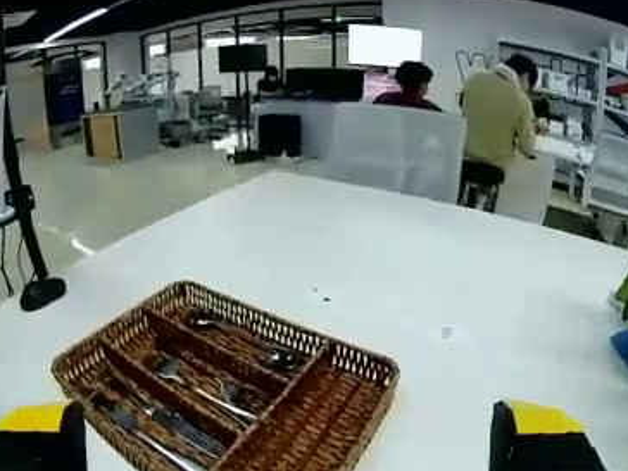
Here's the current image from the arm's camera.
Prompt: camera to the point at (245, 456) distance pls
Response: That's 0.302 metres.

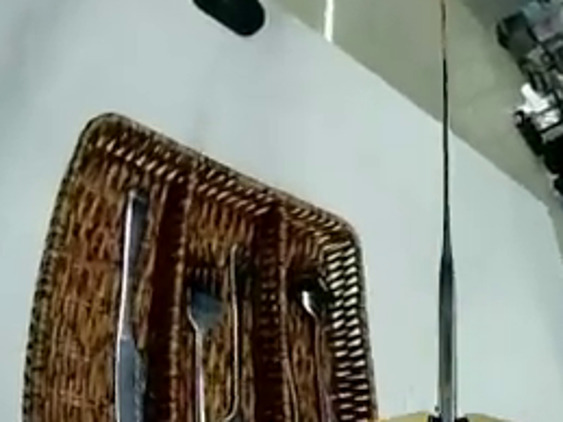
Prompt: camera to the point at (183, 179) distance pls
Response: That's 0.339 metres.

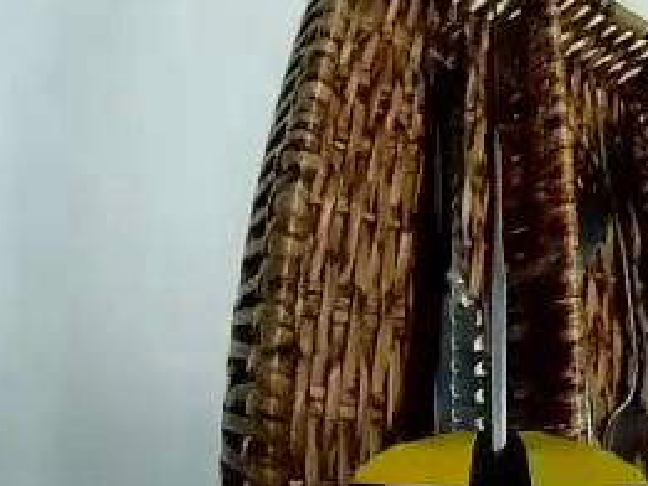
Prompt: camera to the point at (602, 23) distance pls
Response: That's 0.200 metres.

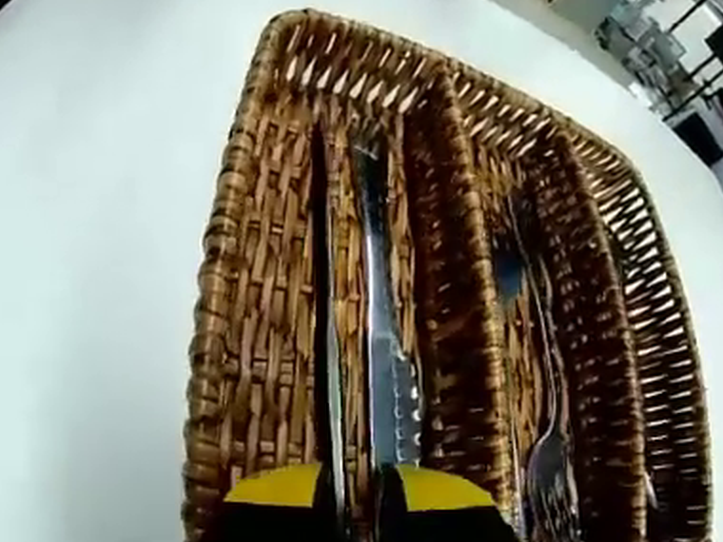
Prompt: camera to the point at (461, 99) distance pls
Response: That's 0.198 metres.

